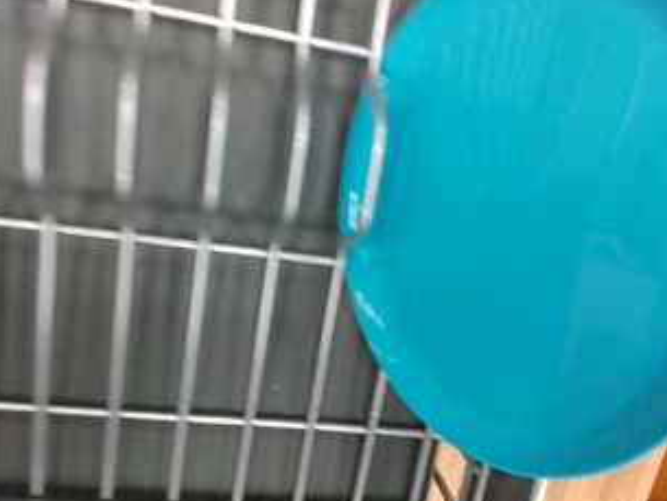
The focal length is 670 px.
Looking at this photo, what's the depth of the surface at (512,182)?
247 mm
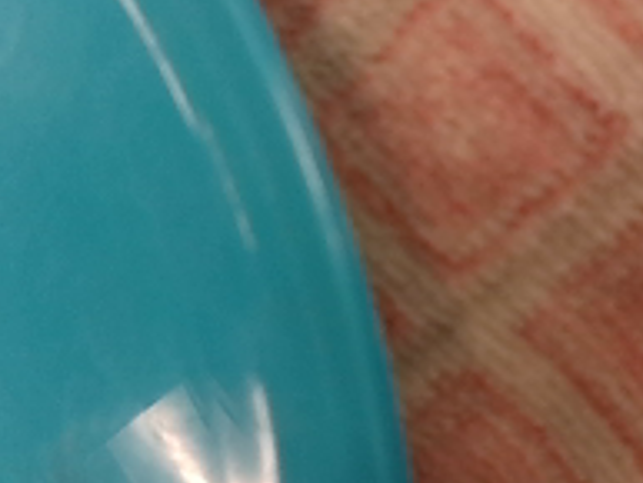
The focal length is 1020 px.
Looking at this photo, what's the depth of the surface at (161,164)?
81 mm
